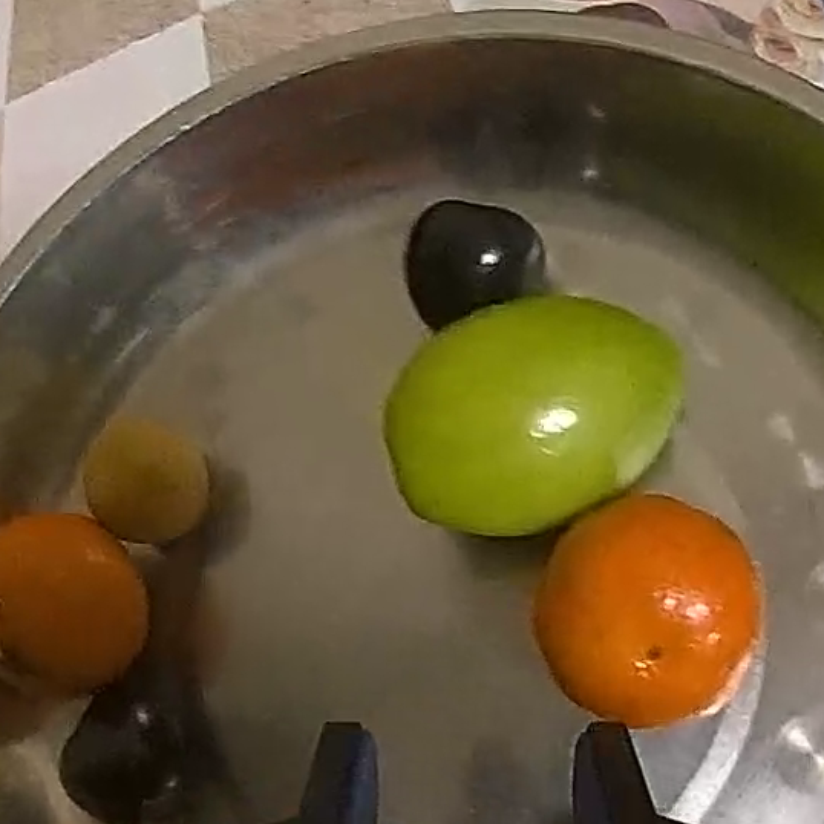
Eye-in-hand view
Q: One person says the small yellow-brown fruit at pixel [150, 475] is left of the green mango in the camera view; another says right. Which word did the correct person use: left or right? Format: JSON
A: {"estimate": "left"}
Q: If you removed whichever of the small yellow-brown fruit at pixel [150, 475] or the green mango is further left in the image, which would remain? Format: JSON
A: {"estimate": "the green mango"}
